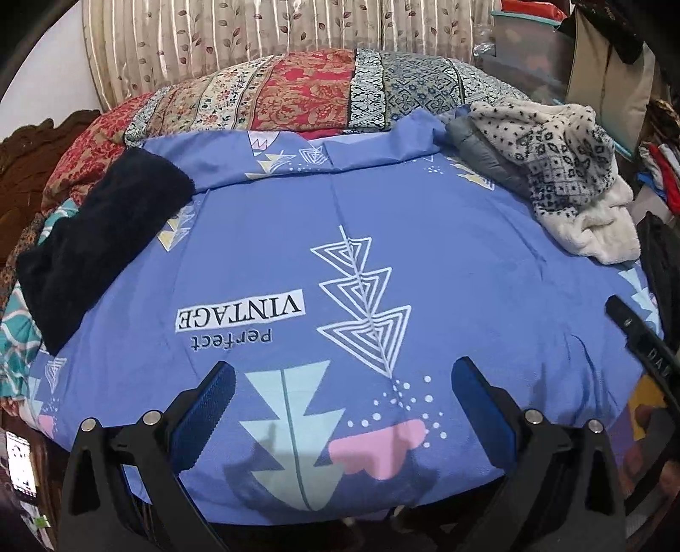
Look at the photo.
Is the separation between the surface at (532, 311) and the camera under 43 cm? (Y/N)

Y

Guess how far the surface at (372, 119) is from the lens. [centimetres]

approximately 53.3 cm

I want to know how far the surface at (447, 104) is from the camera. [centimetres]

approximately 52.1 cm

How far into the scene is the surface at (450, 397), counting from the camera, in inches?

approximately 8.8 in

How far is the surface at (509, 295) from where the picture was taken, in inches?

approximately 10.9 in

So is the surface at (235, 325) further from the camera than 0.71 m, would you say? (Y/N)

N

